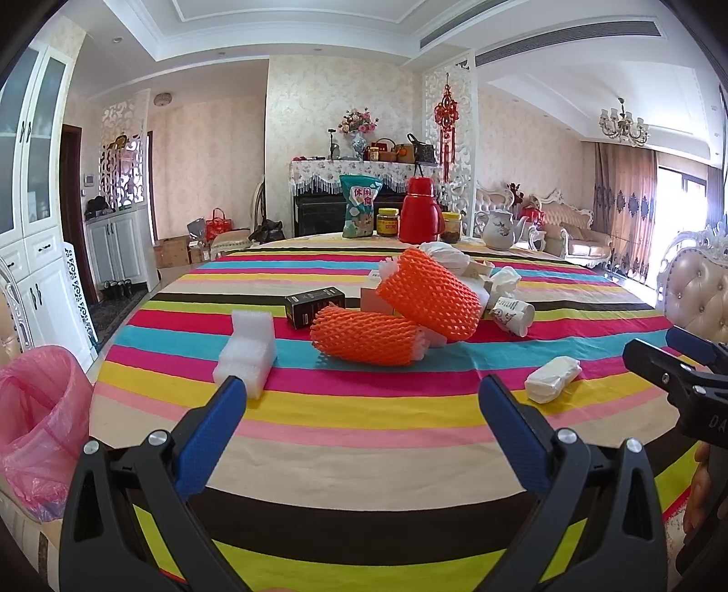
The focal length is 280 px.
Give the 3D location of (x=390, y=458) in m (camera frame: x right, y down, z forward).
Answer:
(0.021, 0.122, 0.190)

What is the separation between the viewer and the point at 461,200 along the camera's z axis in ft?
8.039

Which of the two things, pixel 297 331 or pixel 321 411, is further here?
pixel 297 331

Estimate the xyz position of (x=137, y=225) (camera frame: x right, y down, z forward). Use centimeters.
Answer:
(-240.5, -78.5, 219.2)

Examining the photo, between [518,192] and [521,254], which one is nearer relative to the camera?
[521,254]

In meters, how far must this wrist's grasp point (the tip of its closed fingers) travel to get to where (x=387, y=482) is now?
0.105

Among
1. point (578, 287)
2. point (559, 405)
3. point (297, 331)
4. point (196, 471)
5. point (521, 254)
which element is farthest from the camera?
point (521, 254)

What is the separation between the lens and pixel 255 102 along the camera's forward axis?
3032 mm

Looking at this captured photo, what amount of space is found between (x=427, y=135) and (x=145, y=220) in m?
3.291

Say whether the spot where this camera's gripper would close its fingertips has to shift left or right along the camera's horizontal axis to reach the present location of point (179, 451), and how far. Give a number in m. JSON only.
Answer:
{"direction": "left", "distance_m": 0.053}

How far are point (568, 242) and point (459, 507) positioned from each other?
3.986 meters

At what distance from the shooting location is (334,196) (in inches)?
94.33

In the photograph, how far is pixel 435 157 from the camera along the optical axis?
101.49 inches

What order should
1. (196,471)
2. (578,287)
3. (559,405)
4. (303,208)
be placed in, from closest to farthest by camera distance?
(196,471) → (559,405) → (578,287) → (303,208)

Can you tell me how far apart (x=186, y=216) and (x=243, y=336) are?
416.1 cm

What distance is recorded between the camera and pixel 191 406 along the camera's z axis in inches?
8.88

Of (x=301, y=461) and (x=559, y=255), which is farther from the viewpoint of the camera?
(x=559, y=255)

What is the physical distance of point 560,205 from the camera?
11.288 ft

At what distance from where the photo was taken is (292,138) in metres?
2.399

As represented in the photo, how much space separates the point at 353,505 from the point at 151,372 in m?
0.280

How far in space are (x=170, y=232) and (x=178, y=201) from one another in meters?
0.473

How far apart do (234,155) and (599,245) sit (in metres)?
5.612

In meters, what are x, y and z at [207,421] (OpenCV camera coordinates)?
(-0.051, 0.040, 0.076)

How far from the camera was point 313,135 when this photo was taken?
244.2cm

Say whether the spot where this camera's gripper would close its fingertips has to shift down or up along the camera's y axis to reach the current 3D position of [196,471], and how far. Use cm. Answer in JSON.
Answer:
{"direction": "down", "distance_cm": 1.7}

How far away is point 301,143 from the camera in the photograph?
2.442 metres

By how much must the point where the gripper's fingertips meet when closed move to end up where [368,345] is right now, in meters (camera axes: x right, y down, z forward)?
(0.006, 0.010, 0.138)
